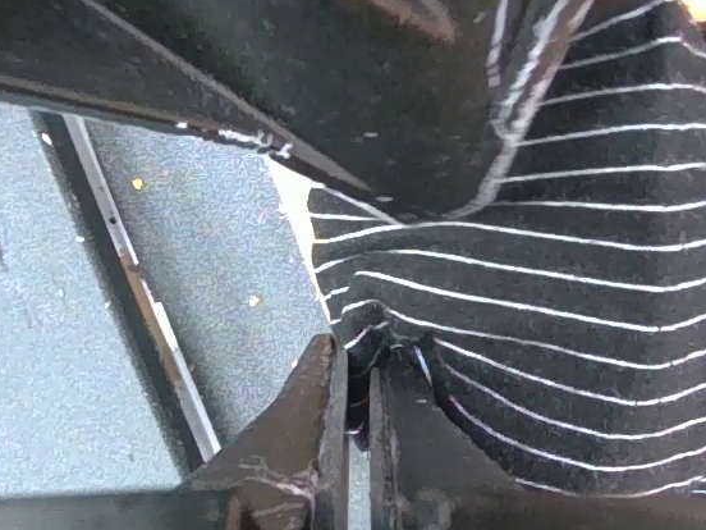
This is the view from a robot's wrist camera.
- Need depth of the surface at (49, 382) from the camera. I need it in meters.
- 0.167 meters
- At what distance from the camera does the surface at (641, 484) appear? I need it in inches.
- 4.7 inches
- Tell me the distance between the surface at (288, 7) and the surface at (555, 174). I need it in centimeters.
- 6.4 centimeters
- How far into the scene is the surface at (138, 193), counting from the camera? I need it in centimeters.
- 18.0 centimeters
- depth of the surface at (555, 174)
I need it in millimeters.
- 118 millimeters
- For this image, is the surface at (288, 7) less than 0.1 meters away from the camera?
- yes
